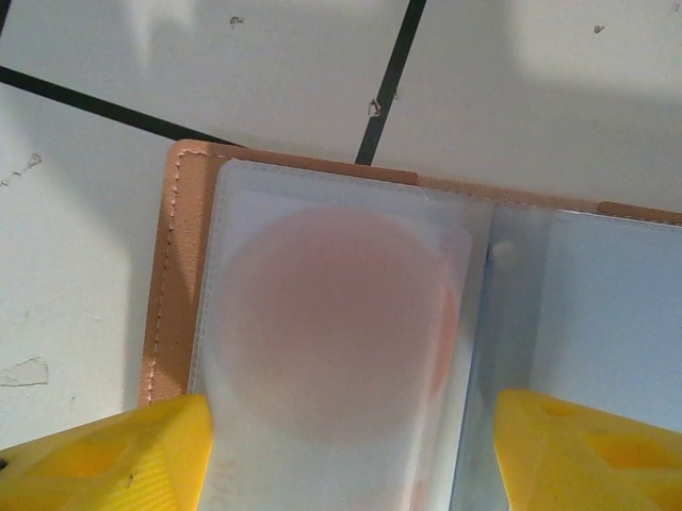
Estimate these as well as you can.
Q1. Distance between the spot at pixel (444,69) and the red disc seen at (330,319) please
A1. 2.6 in

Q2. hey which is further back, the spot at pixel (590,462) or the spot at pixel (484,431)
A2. the spot at pixel (484,431)

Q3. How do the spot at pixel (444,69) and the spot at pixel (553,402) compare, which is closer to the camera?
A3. the spot at pixel (553,402)

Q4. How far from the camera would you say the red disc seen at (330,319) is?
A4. 3.7 in

